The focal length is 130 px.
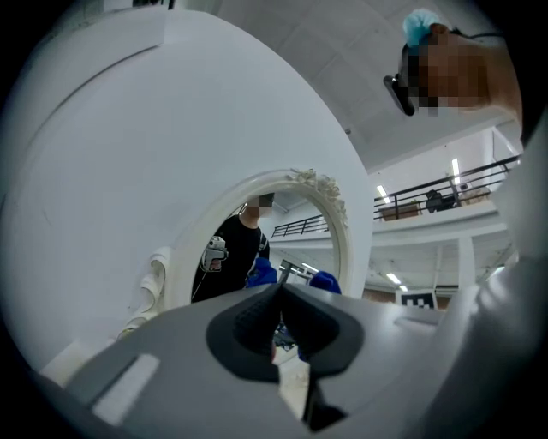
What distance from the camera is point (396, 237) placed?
192.2cm

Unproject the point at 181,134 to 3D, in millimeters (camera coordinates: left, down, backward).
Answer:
(241, -216, -245)

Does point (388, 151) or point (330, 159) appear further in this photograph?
point (388, 151)

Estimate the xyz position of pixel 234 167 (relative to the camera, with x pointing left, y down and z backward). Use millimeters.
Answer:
(107, -132, -302)

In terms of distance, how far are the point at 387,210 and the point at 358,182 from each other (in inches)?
111.31

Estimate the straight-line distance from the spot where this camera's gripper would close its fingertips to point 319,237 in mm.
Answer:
3573

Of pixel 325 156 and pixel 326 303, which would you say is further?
pixel 325 156

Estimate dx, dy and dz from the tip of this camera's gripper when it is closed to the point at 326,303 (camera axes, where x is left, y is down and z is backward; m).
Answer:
(-0.023, -0.001, 0.041)

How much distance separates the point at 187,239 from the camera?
21.9 cm

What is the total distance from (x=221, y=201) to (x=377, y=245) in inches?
116.75

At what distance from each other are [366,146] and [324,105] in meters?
4.010

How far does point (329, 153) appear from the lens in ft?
1.834

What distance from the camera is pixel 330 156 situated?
22.05 inches

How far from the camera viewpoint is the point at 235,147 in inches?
12.31

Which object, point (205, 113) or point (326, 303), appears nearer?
point (326, 303)

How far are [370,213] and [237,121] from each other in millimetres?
845

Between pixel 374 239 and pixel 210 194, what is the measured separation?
9.958 ft

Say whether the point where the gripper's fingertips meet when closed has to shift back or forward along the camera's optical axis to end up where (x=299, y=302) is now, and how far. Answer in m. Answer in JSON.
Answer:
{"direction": "back", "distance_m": 0.025}

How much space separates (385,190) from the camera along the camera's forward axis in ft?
13.298

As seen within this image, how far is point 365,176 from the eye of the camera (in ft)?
2.557

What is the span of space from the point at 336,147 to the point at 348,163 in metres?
0.115

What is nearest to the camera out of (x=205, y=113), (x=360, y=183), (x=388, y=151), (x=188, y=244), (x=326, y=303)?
(x=326, y=303)

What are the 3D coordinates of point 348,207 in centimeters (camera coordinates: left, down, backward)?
(-33.6, -5.7, -55.6)

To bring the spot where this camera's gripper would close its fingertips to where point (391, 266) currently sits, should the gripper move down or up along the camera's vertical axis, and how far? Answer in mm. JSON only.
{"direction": "down", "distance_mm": 1404}

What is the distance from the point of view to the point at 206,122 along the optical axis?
282mm

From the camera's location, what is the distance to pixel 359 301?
0.216ft

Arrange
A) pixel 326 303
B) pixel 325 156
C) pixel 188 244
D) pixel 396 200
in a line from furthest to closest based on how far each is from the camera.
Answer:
pixel 396 200, pixel 325 156, pixel 188 244, pixel 326 303
